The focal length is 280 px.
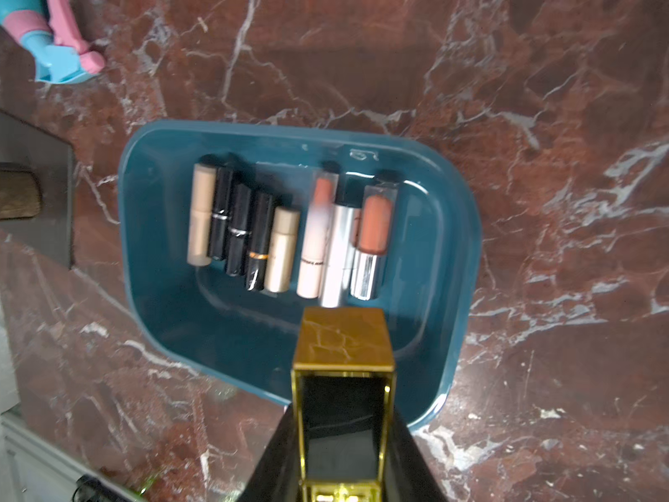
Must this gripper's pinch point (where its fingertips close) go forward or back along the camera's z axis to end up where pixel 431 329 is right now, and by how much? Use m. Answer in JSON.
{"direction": "forward", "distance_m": 0.111}

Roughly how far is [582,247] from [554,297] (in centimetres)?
3.4

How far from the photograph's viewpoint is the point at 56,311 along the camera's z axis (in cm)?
39.2

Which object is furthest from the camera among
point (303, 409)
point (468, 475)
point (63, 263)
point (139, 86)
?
point (63, 263)

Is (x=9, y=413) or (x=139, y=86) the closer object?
(x=139, y=86)

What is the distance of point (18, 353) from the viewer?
454 mm

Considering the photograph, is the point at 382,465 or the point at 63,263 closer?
the point at 382,465

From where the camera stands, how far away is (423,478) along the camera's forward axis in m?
0.061

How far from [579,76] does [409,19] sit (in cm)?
10.5

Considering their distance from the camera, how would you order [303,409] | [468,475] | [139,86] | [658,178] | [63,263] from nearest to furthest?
[303,409] < [658,178] < [468,475] < [139,86] < [63,263]

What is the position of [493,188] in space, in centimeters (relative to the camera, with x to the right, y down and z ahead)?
(10.5, -3.8, 18.4)

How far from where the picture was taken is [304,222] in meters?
0.232

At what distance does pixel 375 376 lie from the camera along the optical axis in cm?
6.3

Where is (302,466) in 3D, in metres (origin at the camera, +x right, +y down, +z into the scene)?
(-0.008, 0.051, 0.072)

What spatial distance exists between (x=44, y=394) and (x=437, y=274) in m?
0.613

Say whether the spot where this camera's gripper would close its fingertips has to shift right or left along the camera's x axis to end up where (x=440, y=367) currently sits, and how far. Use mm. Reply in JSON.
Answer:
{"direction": "right", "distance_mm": 57}

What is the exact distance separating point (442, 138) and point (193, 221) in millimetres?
210

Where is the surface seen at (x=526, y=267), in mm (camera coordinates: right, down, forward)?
(128, 10, 186)

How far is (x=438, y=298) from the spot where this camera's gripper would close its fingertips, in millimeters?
133

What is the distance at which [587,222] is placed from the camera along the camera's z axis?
0.557 ft

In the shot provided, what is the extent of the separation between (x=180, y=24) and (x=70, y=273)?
315 millimetres

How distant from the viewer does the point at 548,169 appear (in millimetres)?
172

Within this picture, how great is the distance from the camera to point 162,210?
236mm

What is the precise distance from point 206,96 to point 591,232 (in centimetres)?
30.1

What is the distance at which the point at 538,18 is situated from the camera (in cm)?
16.0

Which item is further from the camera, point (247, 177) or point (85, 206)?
point (85, 206)

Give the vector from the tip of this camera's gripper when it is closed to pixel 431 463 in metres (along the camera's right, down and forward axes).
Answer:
(0.080, 0.117, 0.141)
